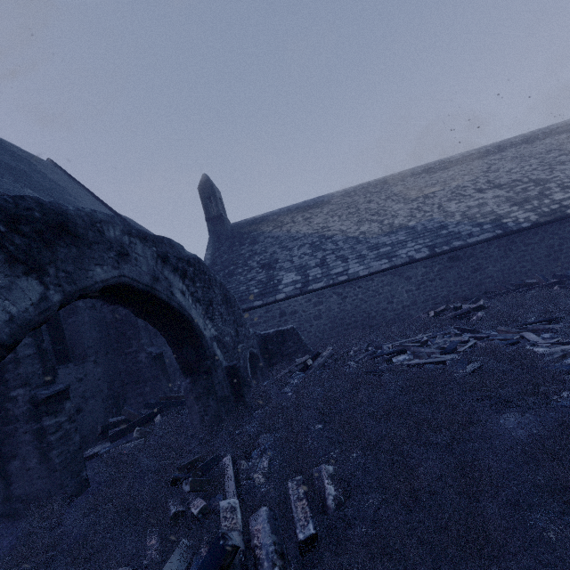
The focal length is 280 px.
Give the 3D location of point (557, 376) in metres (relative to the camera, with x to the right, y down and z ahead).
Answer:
(4.27, 1.43, 4.47)

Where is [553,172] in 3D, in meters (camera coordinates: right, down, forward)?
(14.53, -6.10, 15.42)

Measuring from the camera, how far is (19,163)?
11.5 meters

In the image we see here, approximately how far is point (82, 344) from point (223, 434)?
227 inches

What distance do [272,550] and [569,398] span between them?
15.5 feet

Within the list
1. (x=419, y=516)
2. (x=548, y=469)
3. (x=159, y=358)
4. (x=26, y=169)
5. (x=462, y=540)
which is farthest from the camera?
(x=26, y=169)

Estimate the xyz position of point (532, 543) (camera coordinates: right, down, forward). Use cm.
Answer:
(192, 201, 222)

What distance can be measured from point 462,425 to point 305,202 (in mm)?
18006

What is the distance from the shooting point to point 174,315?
605 cm

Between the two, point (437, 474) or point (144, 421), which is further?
point (144, 421)

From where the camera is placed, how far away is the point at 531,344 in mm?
6359

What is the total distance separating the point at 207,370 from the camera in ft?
21.7

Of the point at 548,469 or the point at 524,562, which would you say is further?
the point at 548,469

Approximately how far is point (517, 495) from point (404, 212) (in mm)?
15295

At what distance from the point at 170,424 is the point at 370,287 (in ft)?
32.3

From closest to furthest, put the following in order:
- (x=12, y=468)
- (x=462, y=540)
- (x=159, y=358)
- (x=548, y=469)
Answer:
(x=462, y=540), (x=548, y=469), (x=12, y=468), (x=159, y=358)

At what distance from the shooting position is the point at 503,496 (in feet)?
8.91

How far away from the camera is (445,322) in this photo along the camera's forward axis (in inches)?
406

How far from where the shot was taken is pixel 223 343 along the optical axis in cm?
772

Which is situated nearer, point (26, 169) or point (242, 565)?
point (242, 565)

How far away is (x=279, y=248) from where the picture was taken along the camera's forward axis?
16.7m

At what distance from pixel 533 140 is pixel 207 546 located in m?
26.5

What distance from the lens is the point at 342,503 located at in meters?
3.29
